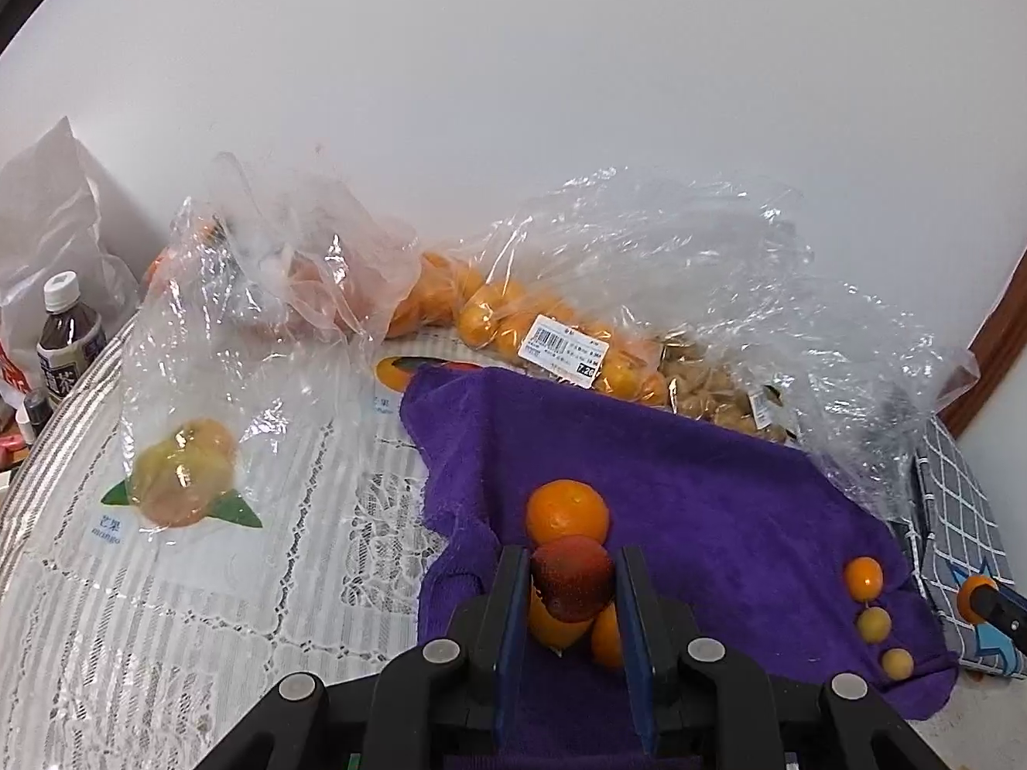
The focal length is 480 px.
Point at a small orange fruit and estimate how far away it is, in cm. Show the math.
Location: (563, 508)
Endpoints: (526, 512), (607, 511)
Size in the image = √((607 - 526)² + (512 - 511)²) = 81 px
Real size ≈ 3.9 cm
Depth = focal length × real size / size in the image = 480 × 3.9 / 81 = 23.1 cm
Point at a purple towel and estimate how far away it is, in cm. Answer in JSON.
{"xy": [743, 532], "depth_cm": 30.3}
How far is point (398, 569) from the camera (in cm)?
19.7
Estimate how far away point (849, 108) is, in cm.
32.4
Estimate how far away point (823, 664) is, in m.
0.238
